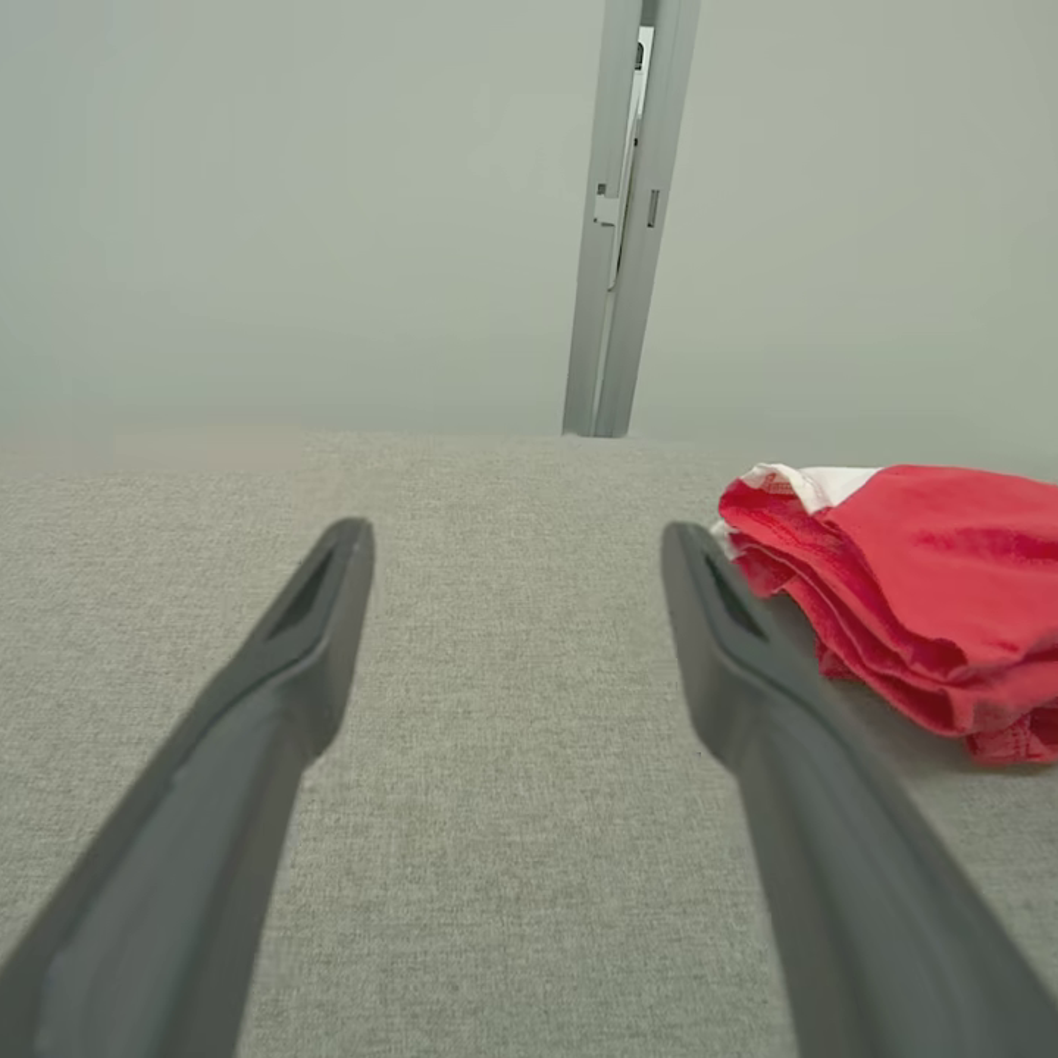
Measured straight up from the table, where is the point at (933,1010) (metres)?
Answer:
About 0.152m
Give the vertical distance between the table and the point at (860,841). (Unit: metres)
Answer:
About 0.152m
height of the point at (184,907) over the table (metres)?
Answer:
About 0.152m
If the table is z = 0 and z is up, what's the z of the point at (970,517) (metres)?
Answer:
About 0.059m
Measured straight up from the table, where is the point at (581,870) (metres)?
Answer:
About 0.000m
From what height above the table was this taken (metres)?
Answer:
About 0.211m
